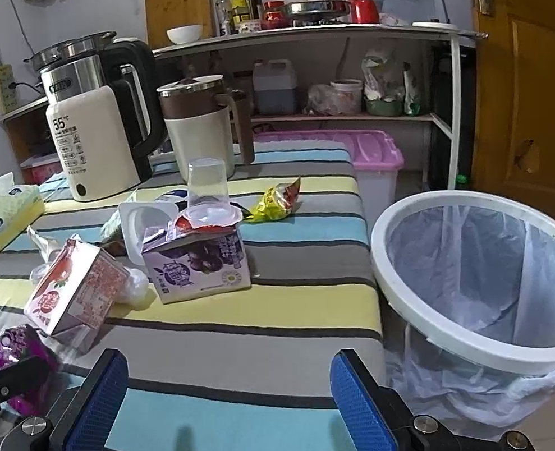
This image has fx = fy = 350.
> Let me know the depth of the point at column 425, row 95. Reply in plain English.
From where the picture was taken, the point at column 425, row 95 is about 48.9 inches away.
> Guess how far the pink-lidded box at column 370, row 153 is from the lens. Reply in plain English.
The pink-lidded box at column 370, row 153 has a depth from the camera of 41.0 inches.
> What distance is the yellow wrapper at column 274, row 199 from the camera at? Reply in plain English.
The depth of the yellow wrapper at column 274, row 199 is 13.1 inches.
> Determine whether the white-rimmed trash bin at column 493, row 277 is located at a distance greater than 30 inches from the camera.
no
